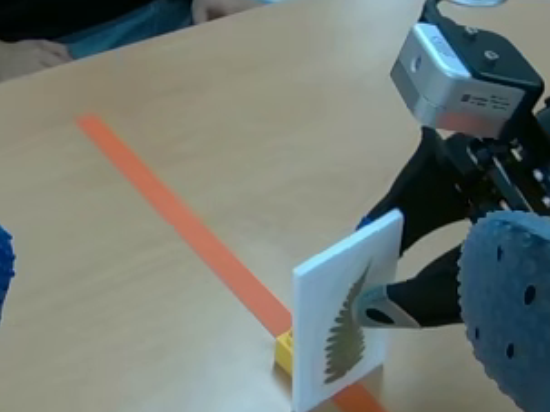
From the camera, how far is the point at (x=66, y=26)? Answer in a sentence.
The depth of the point at (x=66, y=26) is 93.4 centimeters.
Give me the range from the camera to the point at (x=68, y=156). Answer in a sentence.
The distance from the camera to the point at (x=68, y=156) comes out to 54.5 centimeters.
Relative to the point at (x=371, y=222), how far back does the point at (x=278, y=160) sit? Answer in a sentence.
Compared with the point at (x=371, y=222), the point at (x=278, y=160) is farther from the lens by 18.8 centimeters.
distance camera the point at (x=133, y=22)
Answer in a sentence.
The estimated depth of the point at (x=133, y=22) from the camera is 98.2 centimeters.
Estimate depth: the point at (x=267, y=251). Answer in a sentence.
The distance between the lens and the point at (x=267, y=251) is 47.8 centimeters.
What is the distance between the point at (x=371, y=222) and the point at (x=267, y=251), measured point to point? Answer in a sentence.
The actual distance between the point at (x=371, y=222) and the point at (x=267, y=251) is close to 12.3 centimeters.
